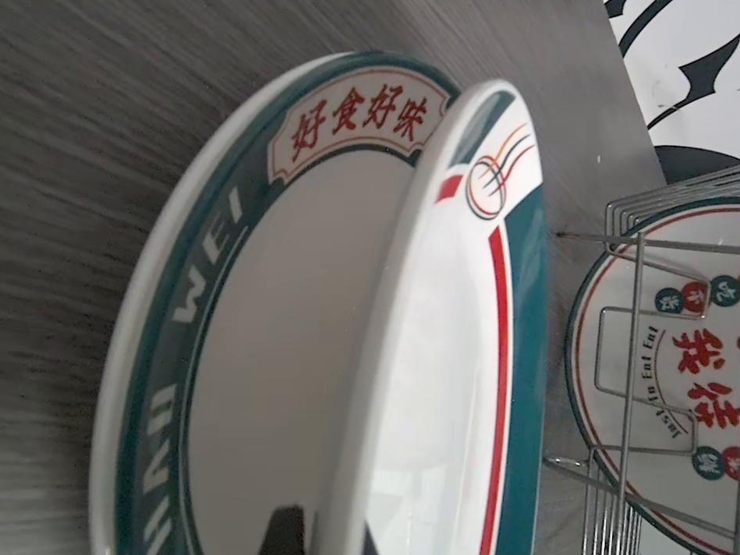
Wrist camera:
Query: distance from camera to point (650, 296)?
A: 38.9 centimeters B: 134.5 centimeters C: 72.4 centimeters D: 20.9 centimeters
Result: A
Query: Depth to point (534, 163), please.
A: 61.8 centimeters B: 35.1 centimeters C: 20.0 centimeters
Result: C
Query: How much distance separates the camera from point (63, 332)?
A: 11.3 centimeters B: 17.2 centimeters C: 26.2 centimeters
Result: A
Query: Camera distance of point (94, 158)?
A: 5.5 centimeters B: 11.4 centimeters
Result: B
